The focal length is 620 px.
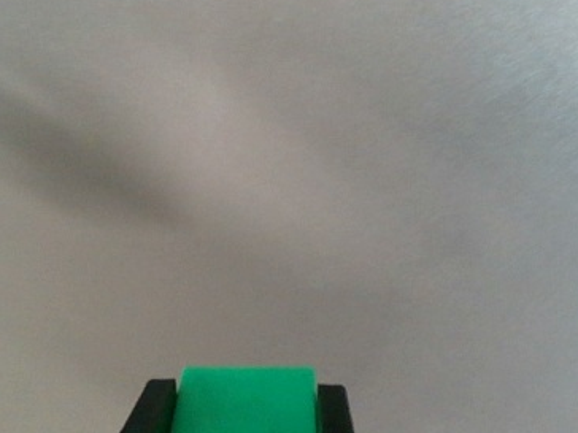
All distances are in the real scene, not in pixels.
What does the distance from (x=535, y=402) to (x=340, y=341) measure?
9.7 cm

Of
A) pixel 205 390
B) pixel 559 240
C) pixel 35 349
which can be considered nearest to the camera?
pixel 205 390

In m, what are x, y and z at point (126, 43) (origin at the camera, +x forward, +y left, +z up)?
(0.216, 0.058, 0.061)

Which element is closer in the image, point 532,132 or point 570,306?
point 532,132

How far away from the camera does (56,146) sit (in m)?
0.23

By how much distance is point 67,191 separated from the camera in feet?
0.80

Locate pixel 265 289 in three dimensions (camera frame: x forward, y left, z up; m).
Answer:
(0.268, 0.010, -0.032)

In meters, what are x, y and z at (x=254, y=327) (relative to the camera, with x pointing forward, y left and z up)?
(0.276, 0.015, -0.050)

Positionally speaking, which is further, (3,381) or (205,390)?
(3,381)

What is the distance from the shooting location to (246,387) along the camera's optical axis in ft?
0.49

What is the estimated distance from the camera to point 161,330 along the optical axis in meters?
0.28

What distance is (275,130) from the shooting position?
0.766 feet

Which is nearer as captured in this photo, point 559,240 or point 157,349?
point 559,240

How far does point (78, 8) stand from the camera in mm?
210

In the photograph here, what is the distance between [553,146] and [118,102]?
0.540ft

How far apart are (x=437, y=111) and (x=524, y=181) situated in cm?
4.6

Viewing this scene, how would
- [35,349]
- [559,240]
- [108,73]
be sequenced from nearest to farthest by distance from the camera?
[108,73] → [559,240] → [35,349]

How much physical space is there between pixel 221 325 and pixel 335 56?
0.422 feet

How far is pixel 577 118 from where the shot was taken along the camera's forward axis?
0.23 meters

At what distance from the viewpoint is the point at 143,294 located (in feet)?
0.88

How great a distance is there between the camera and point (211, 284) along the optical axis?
26.5 centimetres

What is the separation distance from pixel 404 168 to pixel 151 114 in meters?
0.10
